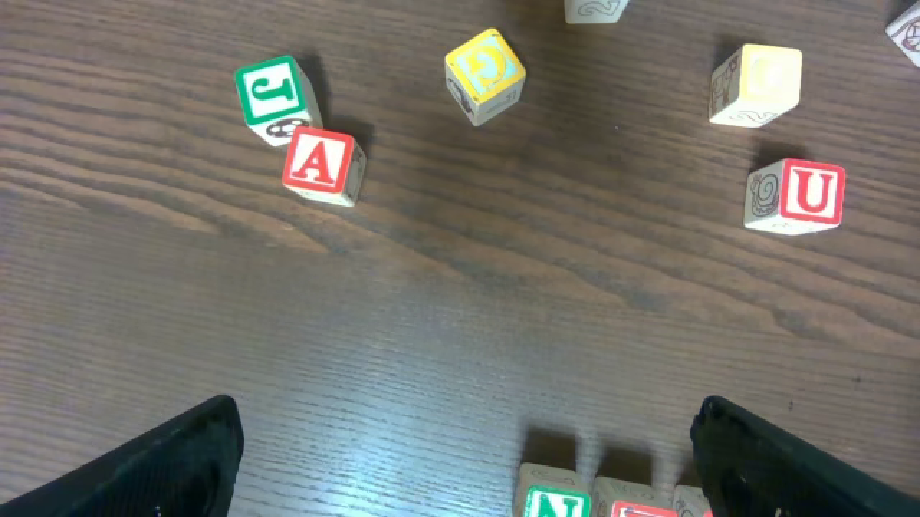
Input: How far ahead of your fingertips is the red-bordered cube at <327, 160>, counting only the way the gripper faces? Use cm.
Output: 15.0 centimeters more.
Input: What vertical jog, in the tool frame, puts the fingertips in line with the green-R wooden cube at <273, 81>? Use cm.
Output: Looks like 5.1 centimeters up.
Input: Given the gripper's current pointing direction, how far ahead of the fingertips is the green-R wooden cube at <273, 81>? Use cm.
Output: 17.1 centimeters in the pointing direction.
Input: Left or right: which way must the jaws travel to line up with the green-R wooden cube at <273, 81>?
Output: Hmm, left.
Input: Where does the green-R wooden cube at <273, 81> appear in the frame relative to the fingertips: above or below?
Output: In the frame, the green-R wooden cube at <273, 81> is above the fingertips.
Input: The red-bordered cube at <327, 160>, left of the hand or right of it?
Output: Left, I think.
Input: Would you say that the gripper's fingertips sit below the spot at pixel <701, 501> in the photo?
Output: No.
